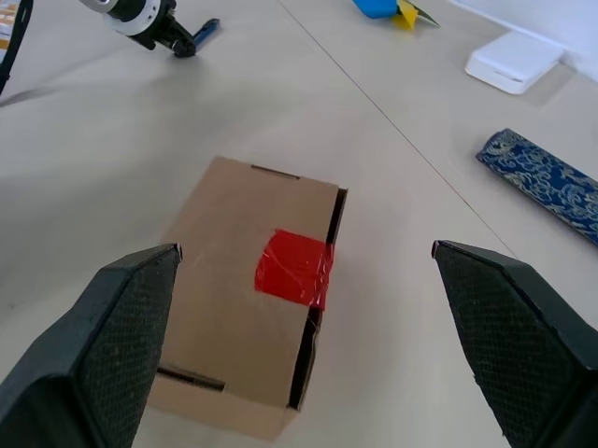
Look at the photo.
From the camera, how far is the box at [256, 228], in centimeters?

21.5 centimeters.

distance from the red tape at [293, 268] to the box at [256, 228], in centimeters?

The distance is about 3.5 centimeters.

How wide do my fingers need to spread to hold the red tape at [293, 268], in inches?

Roughly 1.5 inches.

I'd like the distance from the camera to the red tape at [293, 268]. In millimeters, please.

I'd estimate 197 millimeters.

